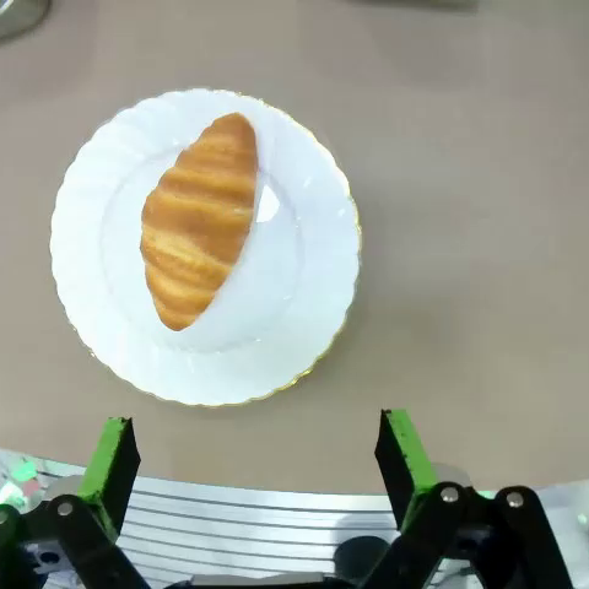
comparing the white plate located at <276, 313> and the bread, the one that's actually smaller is the bread.
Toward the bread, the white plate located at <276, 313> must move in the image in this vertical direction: up.
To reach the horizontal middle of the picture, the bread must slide right.
